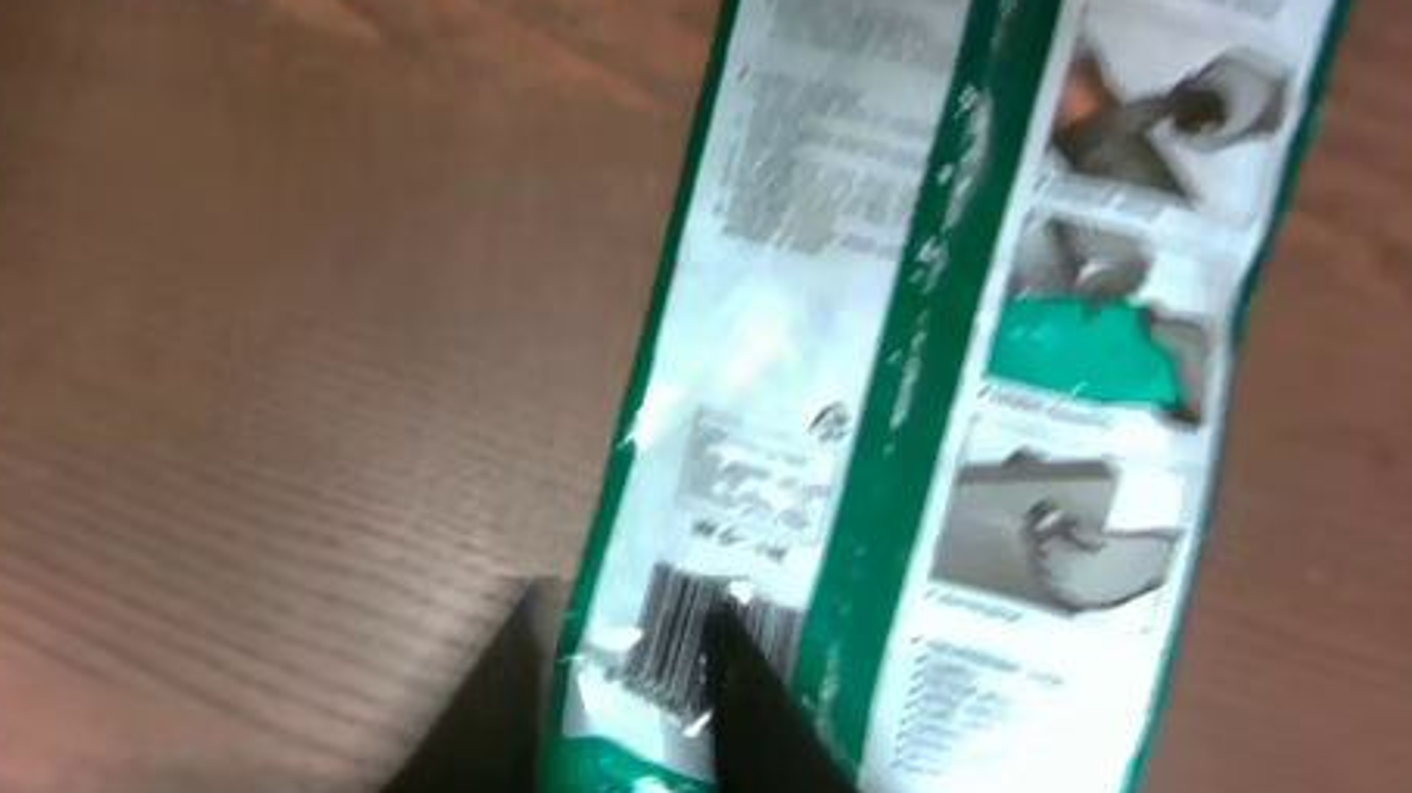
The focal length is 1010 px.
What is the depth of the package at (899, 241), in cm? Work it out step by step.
Physical size ≈ 12.7 cm
Edges: (683, 187), (1238, 327)
Size in pixels = √((1238 − 683)² + (327 − 187)²) = 572 px
Distance = focal length × physical size ÷ size in pixels = 1010 × 12.7 ÷ 572 = 22.4 cm
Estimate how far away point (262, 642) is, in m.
0.261
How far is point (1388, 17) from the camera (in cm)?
22.9
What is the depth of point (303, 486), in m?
0.259
